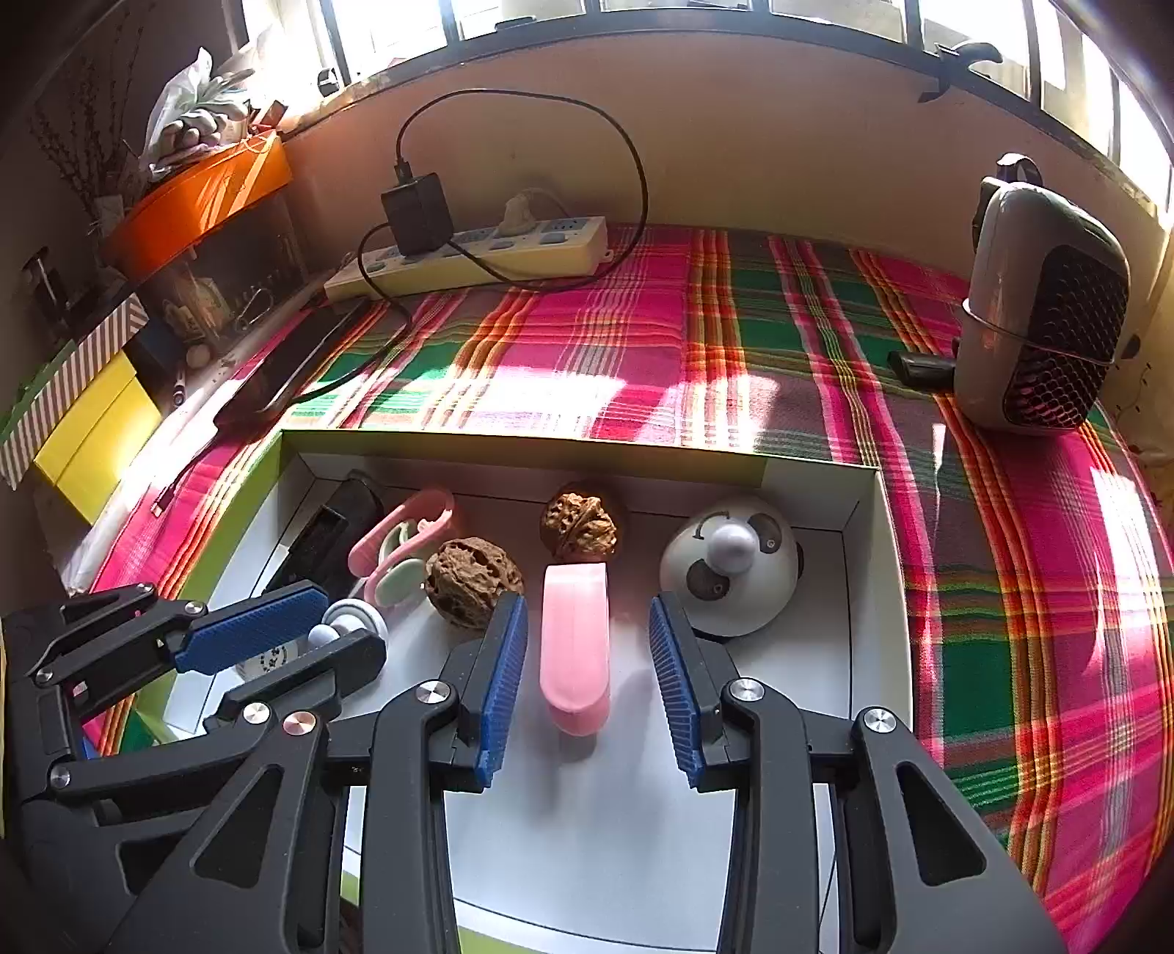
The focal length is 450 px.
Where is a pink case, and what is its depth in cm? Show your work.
Pixel: (577, 641)
Opposite edges: (540, 649), (609, 649)
Apparent size = 609 − 540 = 69 px
True size ≈ 1.8 cm
Distance from the camera = focal length × true size / apparent size = 450 × 1.8 / 69 = 11.7 cm
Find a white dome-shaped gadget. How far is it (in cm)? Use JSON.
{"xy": [731, 564], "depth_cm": 12.2}
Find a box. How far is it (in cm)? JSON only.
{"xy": [609, 856], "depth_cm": 9.4}
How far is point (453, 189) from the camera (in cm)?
37.6
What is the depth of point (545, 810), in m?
0.105
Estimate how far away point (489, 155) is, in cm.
34.2
